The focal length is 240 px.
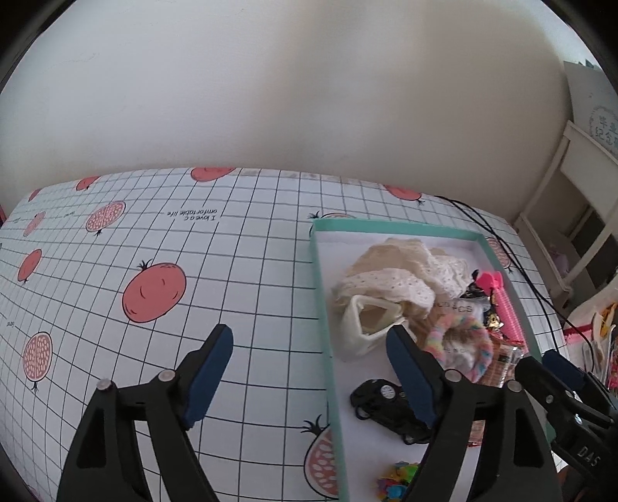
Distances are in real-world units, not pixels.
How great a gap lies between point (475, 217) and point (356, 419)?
36.7 centimetres

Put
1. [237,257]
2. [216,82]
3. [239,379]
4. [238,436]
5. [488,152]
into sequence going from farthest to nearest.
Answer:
[488,152] → [216,82] → [237,257] → [239,379] → [238,436]

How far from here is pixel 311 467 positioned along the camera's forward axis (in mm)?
117

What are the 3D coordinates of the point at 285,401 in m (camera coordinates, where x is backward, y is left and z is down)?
(-0.146, 0.016, 0.095)

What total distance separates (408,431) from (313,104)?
1.305 ft

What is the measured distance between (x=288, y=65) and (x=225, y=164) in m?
0.20

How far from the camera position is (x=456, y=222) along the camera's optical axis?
308 millimetres

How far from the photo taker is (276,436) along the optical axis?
0.13 meters

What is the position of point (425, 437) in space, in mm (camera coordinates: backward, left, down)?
(-114, -78, 115)

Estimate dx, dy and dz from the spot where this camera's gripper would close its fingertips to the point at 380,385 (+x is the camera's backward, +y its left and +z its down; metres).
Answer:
(0.003, -0.044, 0.039)

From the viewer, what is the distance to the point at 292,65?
0.812 ft

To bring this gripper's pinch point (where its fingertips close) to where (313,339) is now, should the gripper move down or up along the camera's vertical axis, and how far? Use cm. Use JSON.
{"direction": "down", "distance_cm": 2.3}

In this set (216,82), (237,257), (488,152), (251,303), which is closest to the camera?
(251,303)

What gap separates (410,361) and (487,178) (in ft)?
1.53

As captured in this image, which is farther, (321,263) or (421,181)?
(421,181)

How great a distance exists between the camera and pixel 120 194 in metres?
0.27

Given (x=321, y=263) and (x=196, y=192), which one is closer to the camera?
(x=321, y=263)

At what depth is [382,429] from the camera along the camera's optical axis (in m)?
0.13

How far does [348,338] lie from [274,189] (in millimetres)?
218

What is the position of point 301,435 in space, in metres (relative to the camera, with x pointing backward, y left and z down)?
(-0.132, 0.005, 0.116)

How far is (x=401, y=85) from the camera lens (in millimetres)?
257

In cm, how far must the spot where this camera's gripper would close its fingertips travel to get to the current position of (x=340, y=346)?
5.7

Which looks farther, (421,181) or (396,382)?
(421,181)

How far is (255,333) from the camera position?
0.579 ft

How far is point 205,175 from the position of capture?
302mm

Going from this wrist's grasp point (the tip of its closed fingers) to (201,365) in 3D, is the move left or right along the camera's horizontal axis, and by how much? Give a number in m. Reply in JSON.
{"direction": "left", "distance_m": 0.038}

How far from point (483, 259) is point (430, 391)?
0.27m
